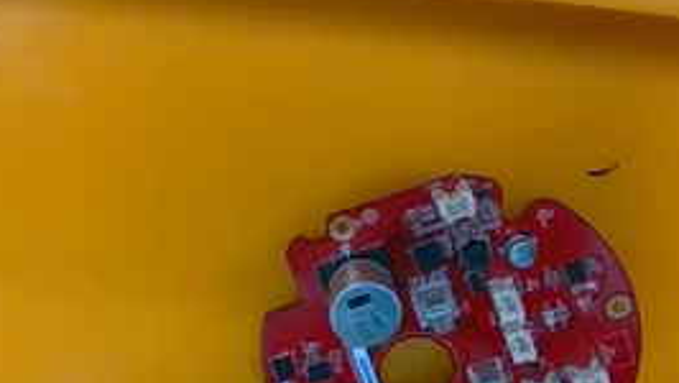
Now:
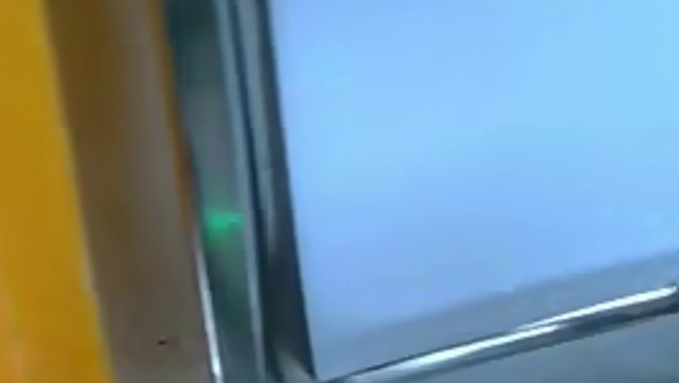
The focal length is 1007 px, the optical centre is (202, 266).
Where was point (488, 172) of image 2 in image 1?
out of view
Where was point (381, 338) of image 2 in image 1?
out of view
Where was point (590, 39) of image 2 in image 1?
out of view
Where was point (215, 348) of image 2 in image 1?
out of view
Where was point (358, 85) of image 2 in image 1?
out of view
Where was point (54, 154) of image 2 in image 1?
out of view
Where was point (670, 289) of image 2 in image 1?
out of view
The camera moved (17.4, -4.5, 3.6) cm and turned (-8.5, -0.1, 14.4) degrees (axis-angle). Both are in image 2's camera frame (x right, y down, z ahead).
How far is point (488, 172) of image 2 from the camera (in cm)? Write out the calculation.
Same point in image 1: out of view, so can't triangulate
Depth by eye ≈ 23.6 cm
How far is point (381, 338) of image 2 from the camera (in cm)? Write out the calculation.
Same point in image 1: out of view, so can't triangulate
Depth by eye ≈ 25.0 cm
